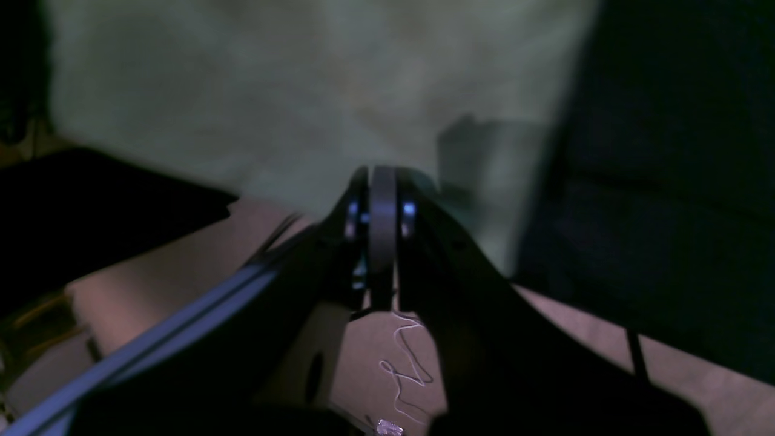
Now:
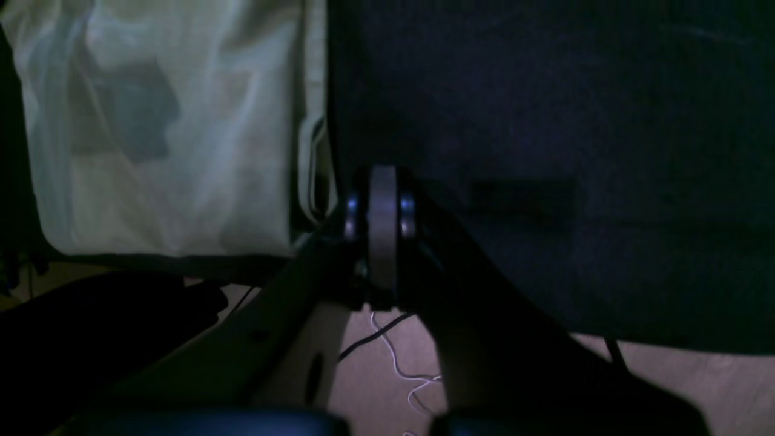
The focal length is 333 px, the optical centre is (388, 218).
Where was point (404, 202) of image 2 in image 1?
on the gripper
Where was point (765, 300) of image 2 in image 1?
out of view
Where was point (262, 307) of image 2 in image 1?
on the gripper
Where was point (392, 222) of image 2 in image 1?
moved
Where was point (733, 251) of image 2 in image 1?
out of view
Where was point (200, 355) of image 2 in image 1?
on the gripper
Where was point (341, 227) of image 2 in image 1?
on the gripper
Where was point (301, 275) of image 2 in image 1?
on the gripper
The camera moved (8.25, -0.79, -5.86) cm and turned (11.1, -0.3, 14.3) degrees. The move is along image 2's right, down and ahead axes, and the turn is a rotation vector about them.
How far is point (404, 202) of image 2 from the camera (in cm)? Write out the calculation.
In image 1: it moves with the camera, so can't triangulate
Estimated depth ~ 8.7 cm
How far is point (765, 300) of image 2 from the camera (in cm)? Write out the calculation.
In image 1: out of view, so can't triangulate
Estimated depth ~ 12.4 cm
